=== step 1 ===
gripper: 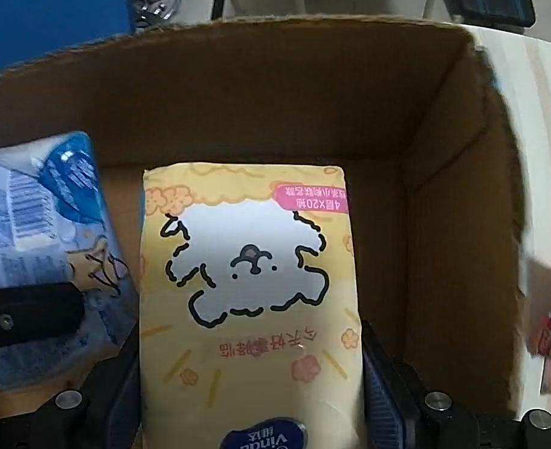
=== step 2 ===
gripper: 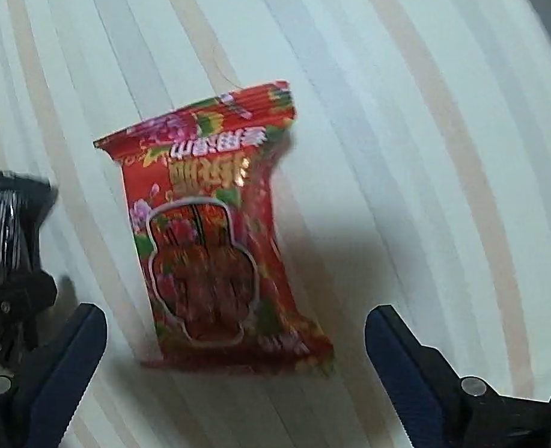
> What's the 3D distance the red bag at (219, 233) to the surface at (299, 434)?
12 centimetres.
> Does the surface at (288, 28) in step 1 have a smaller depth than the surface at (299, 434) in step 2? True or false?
True.
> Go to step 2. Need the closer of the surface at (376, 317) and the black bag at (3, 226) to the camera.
The surface at (376, 317).
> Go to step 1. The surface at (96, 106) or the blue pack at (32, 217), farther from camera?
The surface at (96, 106).
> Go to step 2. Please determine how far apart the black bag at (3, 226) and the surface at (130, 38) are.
12 centimetres.
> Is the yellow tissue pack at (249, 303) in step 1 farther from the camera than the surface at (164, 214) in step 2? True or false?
False.
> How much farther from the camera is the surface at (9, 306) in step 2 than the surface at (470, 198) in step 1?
4 centimetres.
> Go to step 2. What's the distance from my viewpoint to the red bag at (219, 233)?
14 centimetres.
